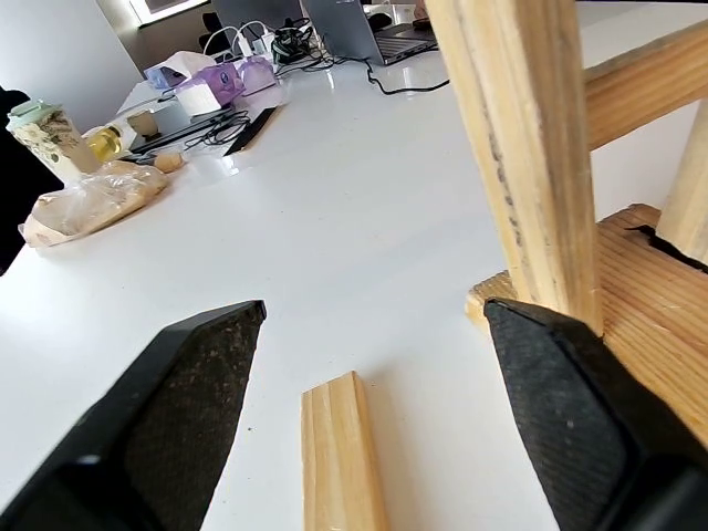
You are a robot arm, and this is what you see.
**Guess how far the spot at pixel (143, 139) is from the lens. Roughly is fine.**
~706mm

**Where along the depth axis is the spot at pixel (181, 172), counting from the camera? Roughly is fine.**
~551mm

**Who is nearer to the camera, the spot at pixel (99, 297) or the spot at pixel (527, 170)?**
The spot at pixel (527, 170)

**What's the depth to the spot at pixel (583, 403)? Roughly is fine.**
~57mm

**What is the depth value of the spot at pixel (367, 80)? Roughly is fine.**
~663mm

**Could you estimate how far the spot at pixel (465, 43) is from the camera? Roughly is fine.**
~95mm

